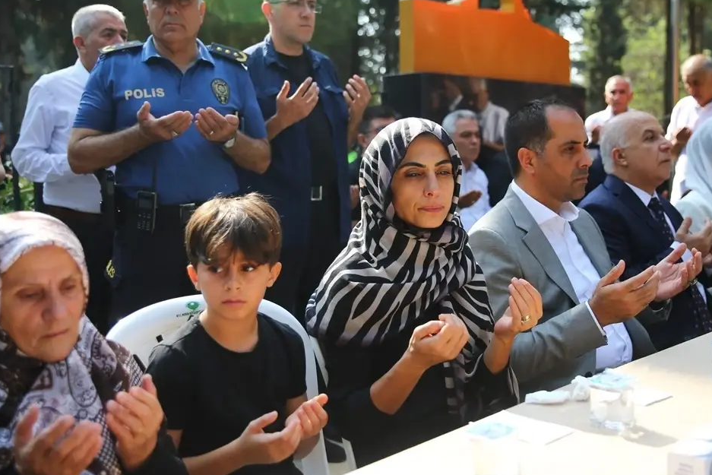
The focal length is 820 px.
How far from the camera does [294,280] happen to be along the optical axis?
376 centimetres

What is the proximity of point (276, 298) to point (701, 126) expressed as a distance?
7.54 feet

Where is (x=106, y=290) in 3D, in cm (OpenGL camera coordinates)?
(-110, -23, -369)

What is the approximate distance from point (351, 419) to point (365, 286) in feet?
1.15

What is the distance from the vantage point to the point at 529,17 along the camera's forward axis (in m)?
6.34

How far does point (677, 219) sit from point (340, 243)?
1.56 m

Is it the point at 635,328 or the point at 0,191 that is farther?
the point at 0,191

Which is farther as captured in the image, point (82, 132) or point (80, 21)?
point (80, 21)

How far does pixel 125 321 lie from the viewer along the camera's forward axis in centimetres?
207

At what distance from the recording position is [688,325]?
321 centimetres

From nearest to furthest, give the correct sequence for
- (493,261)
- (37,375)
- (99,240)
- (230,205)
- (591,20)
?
(37,375)
(230,205)
(493,261)
(99,240)
(591,20)

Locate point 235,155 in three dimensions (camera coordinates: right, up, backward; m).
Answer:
(-0.47, 0.32, -3.19)

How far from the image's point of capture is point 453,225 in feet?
7.67

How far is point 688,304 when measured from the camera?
322 centimetres

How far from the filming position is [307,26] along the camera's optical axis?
3.83 meters

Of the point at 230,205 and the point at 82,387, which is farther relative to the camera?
the point at 230,205

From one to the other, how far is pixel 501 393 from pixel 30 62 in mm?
13207

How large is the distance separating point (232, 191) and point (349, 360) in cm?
115

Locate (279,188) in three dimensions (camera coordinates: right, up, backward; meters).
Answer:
(-0.35, 0.22, -3.75)

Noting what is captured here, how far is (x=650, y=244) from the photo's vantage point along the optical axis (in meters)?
3.25

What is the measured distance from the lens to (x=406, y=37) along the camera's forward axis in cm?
525

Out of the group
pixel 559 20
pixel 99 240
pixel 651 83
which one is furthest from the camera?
pixel 651 83

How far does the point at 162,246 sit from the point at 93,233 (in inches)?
30.4
